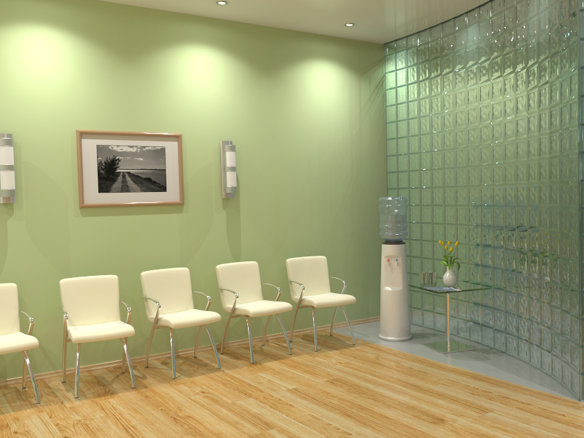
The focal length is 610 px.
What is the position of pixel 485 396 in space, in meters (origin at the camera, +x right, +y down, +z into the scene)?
(1.46, 1.34, 4.58)

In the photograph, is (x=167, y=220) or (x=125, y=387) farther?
(x=167, y=220)

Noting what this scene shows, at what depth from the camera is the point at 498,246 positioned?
5838 mm

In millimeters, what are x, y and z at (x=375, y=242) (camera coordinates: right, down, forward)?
(1007, 281, 7423)

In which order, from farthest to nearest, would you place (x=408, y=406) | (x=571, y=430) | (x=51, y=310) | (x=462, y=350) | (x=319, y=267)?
(x=319, y=267), (x=462, y=350), (x=51, y=310), (x=408, y=406), (x=571, y=430)

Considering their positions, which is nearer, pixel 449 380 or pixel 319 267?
pixel 449 380

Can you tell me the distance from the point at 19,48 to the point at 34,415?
9.84 ft

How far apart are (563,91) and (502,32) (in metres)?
1.26

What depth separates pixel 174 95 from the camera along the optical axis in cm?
601

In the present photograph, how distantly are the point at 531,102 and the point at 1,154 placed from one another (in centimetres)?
446

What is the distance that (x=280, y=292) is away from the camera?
611 cm

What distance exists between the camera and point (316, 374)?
5281 mm

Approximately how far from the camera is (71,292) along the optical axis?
5296mm

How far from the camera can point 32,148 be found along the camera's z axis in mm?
5319

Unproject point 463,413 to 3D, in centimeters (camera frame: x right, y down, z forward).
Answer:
(120, 135, 425)

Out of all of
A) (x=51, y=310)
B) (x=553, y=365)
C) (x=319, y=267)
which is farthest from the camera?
(x=319, y=267)

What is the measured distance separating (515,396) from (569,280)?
0.96 metres

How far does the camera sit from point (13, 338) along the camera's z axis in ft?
15.6

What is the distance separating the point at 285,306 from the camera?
5889mm

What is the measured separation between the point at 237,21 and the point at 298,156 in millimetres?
1547

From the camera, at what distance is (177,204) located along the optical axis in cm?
602

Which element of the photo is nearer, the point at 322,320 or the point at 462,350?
the point at 462,350

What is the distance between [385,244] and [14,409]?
3.75 metres
